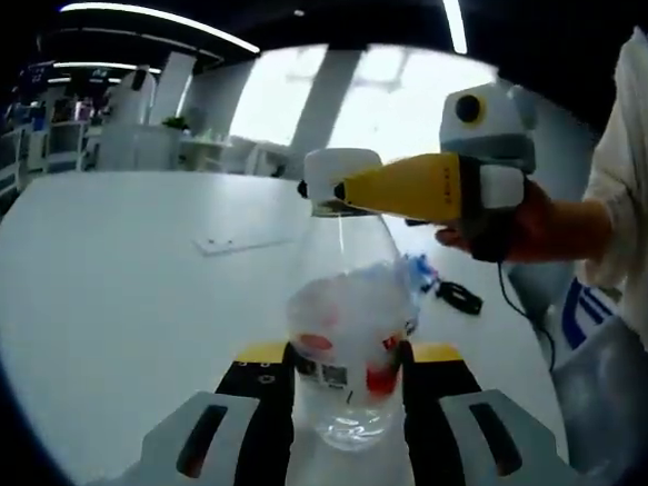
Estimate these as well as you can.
What's the camera's distance to the point at [262, 200], in cm?
about 68.0cm
depth of the point at [273, 196]
In cm, please.
about 77.0cm
Which one is more distant from the lens: the point at [325, 52] or the point at [217, 215]?
the point at [325, 52]
